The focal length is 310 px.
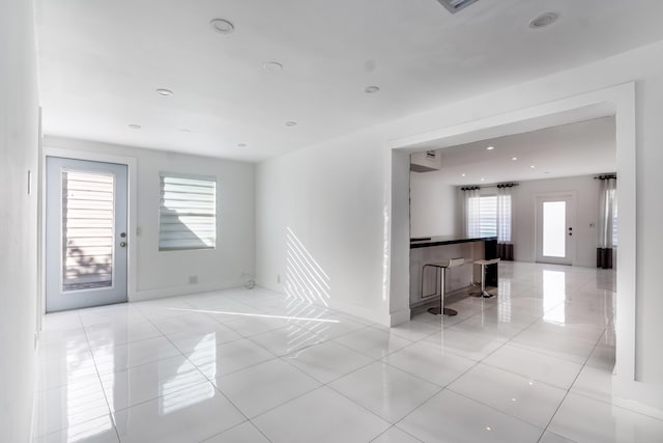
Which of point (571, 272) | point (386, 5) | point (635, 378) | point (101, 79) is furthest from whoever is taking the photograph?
point (571, 272)

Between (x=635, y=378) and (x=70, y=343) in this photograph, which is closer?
(x=635, y=378)

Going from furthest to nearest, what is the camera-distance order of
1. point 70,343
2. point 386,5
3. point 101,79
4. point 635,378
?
point 70,343
point 101,79
point 635,378
point 386,5

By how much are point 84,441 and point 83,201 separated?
3867 mm

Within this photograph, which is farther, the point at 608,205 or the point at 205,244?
the point at 608,205

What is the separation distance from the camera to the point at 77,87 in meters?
2.85

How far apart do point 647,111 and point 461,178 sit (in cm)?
726

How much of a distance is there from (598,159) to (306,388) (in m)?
7.26

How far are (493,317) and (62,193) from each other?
620 centimetres

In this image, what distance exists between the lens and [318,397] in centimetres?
227

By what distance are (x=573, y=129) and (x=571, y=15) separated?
9.65ft

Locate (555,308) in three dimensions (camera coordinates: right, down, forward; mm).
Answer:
(3276, 1271, 4566)

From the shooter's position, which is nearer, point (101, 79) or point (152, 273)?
point (101, 79)

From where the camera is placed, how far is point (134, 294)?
16.3ft

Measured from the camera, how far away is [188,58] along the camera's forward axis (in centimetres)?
236

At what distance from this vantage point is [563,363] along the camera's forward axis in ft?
9.25

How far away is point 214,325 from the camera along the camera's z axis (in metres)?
3.86

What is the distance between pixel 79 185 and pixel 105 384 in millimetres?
3378

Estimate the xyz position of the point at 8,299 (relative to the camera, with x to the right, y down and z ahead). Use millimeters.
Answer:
(-1020, 245, 988)

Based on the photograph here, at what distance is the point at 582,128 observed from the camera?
4148 mm

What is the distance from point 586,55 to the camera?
229cm

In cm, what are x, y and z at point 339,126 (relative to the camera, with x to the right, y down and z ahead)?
(10, -121, 397)

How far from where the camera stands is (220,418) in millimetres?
2039
